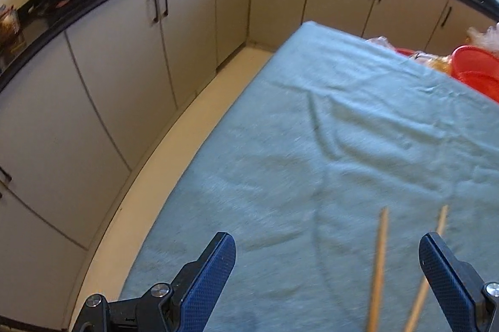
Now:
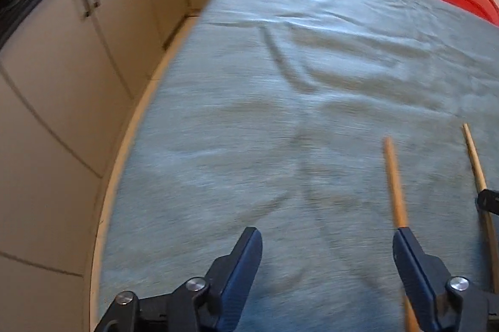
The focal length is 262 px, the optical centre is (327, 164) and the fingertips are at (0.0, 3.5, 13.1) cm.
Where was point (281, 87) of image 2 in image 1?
[314, 151]
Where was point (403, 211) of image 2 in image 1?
[383, 265]
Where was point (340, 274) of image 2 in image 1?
[323, 297]
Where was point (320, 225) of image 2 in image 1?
[318, 259]
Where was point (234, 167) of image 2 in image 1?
[265, 203]
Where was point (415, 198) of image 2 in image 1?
[395, 257]
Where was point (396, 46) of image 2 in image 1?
[414, 131]
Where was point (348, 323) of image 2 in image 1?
out of view
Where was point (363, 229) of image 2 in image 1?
[348, 270]
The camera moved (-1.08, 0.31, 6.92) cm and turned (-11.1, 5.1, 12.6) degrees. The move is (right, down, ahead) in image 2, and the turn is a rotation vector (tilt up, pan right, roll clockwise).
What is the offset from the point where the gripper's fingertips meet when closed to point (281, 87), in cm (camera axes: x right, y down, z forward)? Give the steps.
Match in image 1: (314, 151)
Lens distortion: too large to triangulate
Estimated depth ~ 22.7 cm
Right of the camera ~ -4.1 cm
Down from the camera ~ -7.0 cm
From the fingertips = (right, down, depth) - fingertips = (-4.1, -7.0, 22.7) - (0.0, 3.5, 13.1) = (-4.1, -10.5, 9.6) cm
Between the fingers? no
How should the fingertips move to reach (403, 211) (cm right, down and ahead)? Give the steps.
Match in image 1: (383, 265)
Lens distortion: too large to triangulate
Estimated depth ~ 19.6 cm
Right of the camera ~ 5.9 cm
Down from the camera ~ 3.7 cm
From the fingertips = (right, down, depth) - fingertips = (5.9, 3.7, 19.6) - (0.0, 3.5, 13.1) = (5.9, 0.2, 6.5) cm
Between the fingers? no
